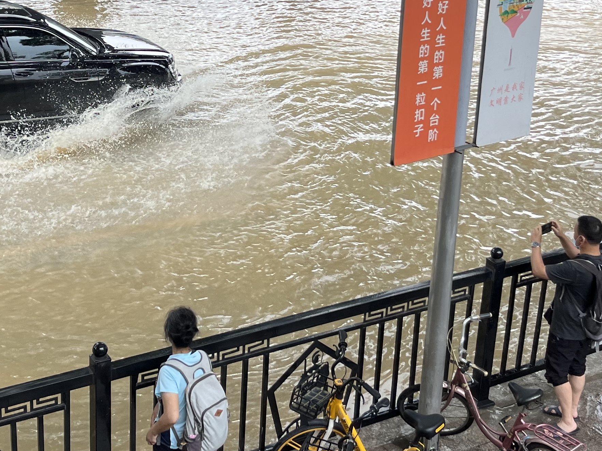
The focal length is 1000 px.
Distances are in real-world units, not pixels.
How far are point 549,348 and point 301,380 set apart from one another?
190cm

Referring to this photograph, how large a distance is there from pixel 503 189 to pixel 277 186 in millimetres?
2591

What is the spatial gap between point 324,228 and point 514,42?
4915mm

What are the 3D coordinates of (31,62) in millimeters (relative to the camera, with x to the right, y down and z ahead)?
(-3224, -1938, 11580)

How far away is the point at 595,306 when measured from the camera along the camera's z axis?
21.2 feet

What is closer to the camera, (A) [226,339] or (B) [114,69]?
(A) [226,339]

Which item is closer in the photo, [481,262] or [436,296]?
[436,296]

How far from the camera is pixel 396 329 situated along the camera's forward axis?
786cm

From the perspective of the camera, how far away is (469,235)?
34.3ft

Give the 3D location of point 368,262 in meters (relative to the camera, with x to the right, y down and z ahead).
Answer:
(0.64, 0.34, 9.75)

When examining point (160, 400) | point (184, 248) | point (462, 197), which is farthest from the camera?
point (462, 197)

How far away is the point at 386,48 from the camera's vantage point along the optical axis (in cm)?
1723

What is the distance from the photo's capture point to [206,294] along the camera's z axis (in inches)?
353

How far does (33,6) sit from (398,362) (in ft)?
44.3

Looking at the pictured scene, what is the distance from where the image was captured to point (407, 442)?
664 centimetres

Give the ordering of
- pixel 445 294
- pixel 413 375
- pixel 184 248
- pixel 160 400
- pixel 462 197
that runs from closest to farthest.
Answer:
pixel 160 400 < pixel 445 294 < pixel 413 375 < pixel 184 248 < pixel 462 197

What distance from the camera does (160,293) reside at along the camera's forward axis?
8.94 metres

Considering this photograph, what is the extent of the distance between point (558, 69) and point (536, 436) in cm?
1147

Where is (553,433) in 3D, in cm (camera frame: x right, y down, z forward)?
(145, 119, 607)

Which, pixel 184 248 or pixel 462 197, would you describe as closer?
pixel 184 248

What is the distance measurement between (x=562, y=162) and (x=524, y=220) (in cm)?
203

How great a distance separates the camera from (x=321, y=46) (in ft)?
55.8

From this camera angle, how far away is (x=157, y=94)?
502 inches
